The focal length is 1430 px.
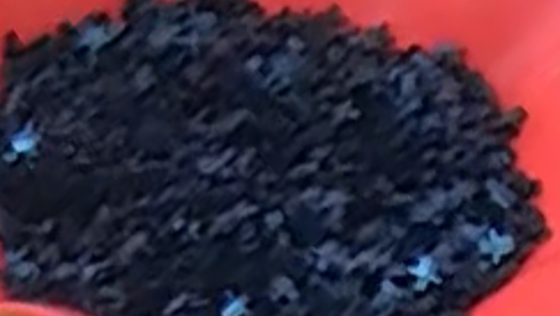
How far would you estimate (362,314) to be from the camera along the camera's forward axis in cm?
38.2

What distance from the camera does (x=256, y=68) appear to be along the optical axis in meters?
0.428

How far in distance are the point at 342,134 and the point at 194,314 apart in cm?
7.5

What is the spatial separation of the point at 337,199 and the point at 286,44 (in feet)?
0.171

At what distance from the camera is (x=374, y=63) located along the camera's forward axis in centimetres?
43.1

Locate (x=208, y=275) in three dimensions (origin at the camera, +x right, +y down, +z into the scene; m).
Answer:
(-0.019, 0.032, 0.388)

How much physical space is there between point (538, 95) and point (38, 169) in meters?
0.149

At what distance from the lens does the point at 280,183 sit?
413 mm

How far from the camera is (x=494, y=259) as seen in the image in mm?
396

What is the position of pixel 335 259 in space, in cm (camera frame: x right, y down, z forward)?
(1.5, 2.8, 40.0)

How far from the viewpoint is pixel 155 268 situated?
0.385 meters

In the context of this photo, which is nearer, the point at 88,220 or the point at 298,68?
the point at 88,220

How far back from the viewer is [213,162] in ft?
1.331

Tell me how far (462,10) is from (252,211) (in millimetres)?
99

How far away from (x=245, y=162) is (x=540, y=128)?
0.089 metres

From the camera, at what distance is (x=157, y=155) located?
1.292 feet

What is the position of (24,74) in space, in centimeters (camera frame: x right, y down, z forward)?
(-7.3, -2.4, 41.0)

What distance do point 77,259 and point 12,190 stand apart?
27 millimetres

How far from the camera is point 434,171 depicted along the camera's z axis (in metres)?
0.420
